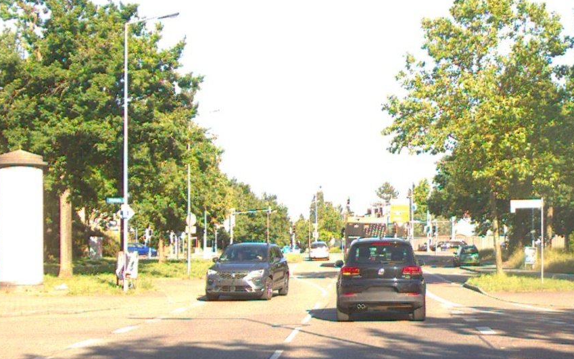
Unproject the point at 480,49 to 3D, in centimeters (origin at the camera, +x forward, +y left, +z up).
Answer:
(4024, -715, 459)

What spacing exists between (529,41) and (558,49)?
128 cm

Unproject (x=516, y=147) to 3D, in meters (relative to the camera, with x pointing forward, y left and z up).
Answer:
(38.38, -8.15, 1.13)

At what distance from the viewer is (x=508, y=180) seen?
130 feet

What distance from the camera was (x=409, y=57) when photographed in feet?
138

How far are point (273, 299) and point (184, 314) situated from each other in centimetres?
544

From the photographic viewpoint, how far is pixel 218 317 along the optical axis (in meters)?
25.2

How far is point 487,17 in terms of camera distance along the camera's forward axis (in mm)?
40916

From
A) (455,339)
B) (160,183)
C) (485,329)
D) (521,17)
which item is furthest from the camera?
(160,183)

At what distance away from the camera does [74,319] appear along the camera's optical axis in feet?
84.0

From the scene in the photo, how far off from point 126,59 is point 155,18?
257cm

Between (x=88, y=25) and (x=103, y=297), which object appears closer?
(x=103, y=297)

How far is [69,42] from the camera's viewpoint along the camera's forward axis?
132 ft

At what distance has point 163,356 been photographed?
1605 cm

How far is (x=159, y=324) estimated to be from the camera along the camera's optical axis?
23.1m

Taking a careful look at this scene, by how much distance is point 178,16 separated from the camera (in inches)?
1433

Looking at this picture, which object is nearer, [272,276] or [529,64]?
[272,276]

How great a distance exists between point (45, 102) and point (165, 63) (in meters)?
4.51

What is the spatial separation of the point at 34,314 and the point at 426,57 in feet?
65.1

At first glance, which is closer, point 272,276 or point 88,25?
point 272,276

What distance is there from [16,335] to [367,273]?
6.77 meters

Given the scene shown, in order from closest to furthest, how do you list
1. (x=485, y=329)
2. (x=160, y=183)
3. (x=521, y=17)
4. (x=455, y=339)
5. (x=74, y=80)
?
(x=455, y=339), (x=485, y=329), (x=74, y=80), (x=521, y=17), (x=160, y=183)

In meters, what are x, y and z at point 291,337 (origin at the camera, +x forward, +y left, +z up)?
(18.70, -0.07, -2.59)
